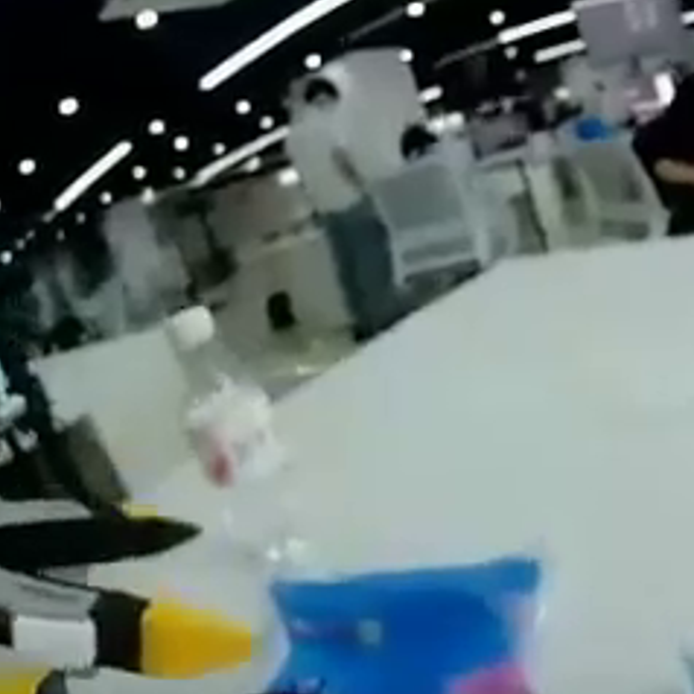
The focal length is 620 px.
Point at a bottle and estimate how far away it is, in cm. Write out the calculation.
Position in the image: (231, 435)
Edge pixels: (194, 450), (272, 426)
Apparent span = sqrt((272 - 194)^2 + (450 - 426)^2) = 82 px
True span: about 5.3 cm
Depth = focal length * true span / apparent span = 620 * 5.3 / 82 = 40.1 cm
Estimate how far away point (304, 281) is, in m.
4.884
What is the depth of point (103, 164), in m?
4.616
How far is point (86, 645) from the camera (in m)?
0.197
